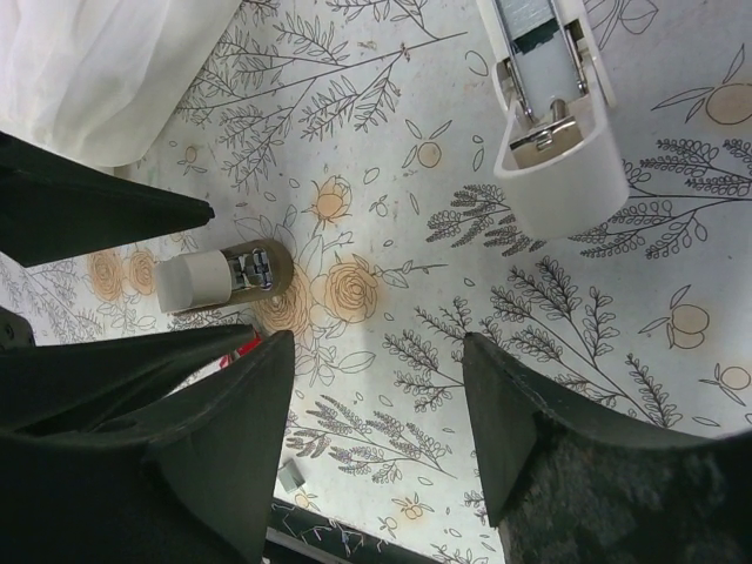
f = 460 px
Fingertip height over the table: 1.4 inches
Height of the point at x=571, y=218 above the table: 2.6 inches
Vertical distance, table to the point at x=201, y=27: 0.6 inches
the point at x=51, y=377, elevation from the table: 4.1 inches
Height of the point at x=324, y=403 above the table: 0.0 inches
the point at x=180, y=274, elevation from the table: 1.9 inches
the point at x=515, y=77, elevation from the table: 0.9 inches
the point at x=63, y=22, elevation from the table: 1.3 inches
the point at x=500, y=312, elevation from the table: 0.0 inches
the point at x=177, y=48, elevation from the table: 0.9 inches
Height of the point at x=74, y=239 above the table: 2.5 inches
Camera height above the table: 6.2 inches
